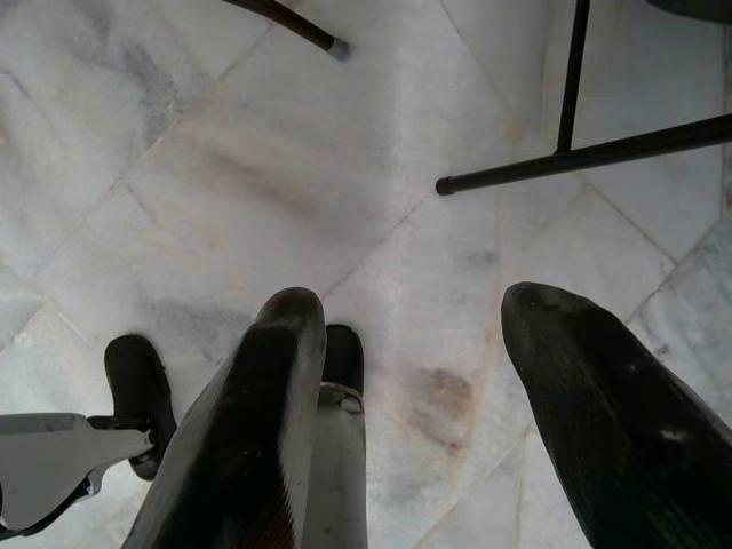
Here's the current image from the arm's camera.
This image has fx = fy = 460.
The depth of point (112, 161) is 64.7 cm.
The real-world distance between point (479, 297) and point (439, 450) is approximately 21.7 cm.
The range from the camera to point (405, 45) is 65.1 cm.
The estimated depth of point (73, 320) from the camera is 63.8 cm.
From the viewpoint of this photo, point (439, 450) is 63.6 cm away.
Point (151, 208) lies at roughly 64.3 cm from the camera.
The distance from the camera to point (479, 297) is 64.0 cm.
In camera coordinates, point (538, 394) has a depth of 8.4 cm.
